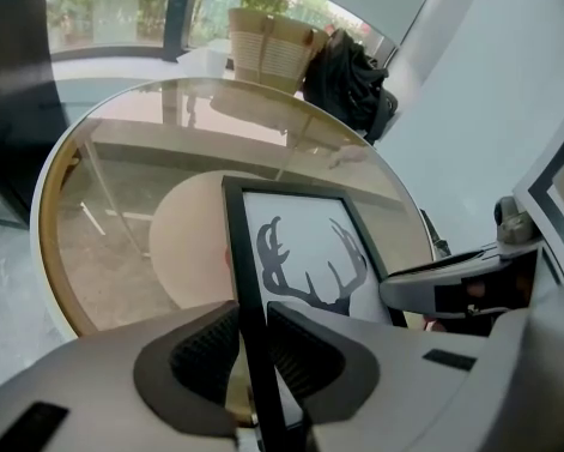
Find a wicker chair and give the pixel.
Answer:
(267, 42)

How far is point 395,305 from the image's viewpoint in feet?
0.49

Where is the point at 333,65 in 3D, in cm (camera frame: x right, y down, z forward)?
(17.0, -45.9, 41.6)

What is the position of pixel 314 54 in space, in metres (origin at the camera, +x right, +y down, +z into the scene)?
(0.131, -0.556, 0.456)

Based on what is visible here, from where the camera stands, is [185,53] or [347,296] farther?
[185,53]

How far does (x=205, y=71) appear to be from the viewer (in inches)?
16.57

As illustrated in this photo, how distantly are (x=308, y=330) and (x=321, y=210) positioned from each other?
118 mm

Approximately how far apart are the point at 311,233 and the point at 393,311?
11.1 centimetres

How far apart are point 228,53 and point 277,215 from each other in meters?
0.61

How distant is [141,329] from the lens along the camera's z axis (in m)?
0.06

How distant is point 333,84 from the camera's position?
18.68 inches

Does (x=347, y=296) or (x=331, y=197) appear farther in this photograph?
(x=331, y=197)

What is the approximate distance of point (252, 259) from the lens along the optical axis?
126 millimetres

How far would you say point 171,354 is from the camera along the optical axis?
49 mm

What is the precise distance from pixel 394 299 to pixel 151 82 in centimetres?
47.0

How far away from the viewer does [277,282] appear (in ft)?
0.43

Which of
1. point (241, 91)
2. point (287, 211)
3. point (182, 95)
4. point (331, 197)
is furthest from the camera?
point (241, 91)

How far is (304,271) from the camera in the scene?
0.14m
